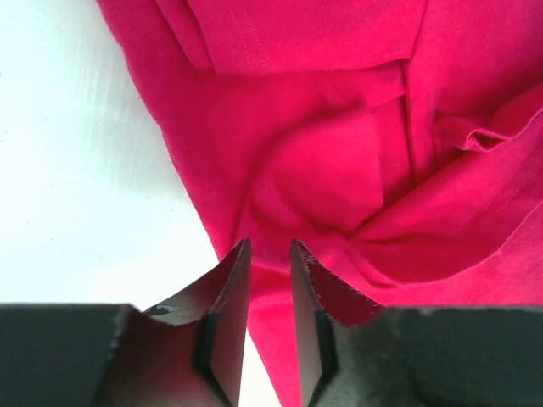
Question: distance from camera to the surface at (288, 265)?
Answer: The camera is 17.5 centimeters from the surface at (288, 265).

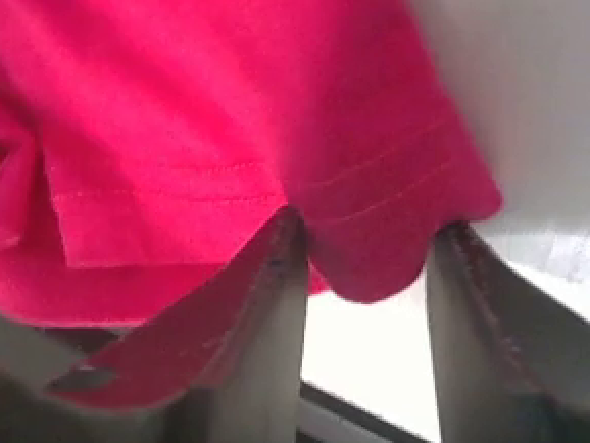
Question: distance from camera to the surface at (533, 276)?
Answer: The camera is 14.3 centimeters from the surface at (533, 276).

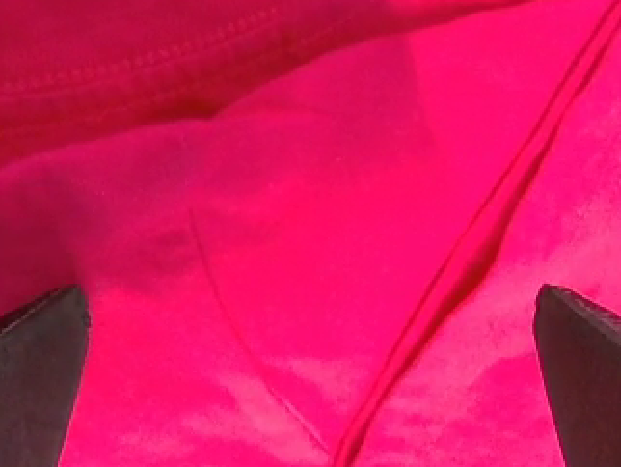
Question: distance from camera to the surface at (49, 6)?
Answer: The camera is 12.9 centimeters from the surface at (49, 6).

